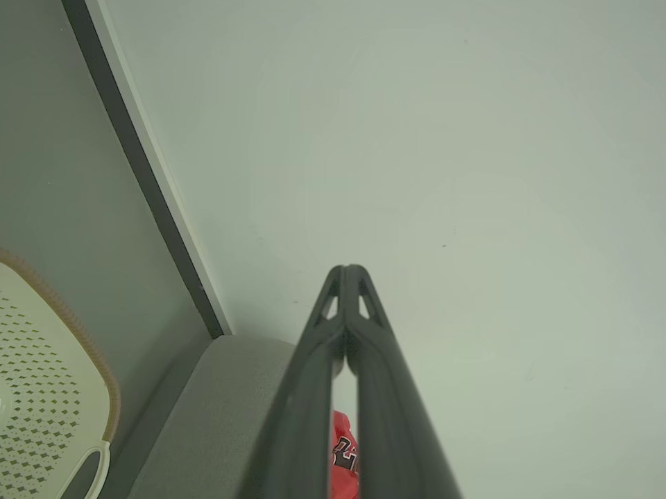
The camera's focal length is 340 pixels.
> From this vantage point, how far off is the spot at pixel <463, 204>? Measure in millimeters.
Relative to the camera, the spot at pixel <463, 204> sits at a depth of 527 mm.
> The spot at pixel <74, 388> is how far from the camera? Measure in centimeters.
The spot at pixel <74, 388> is at a depth of 37.6 cm.
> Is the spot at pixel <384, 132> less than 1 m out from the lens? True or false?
true
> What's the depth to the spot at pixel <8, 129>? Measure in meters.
The spot at pixel <8, 129> has a depth from the camera of 0.447 m.
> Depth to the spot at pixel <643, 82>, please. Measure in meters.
From where the picture was taken, the spot at pixel <643, 82> is about 0.387 m away.
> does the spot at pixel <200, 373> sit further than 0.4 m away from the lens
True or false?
true
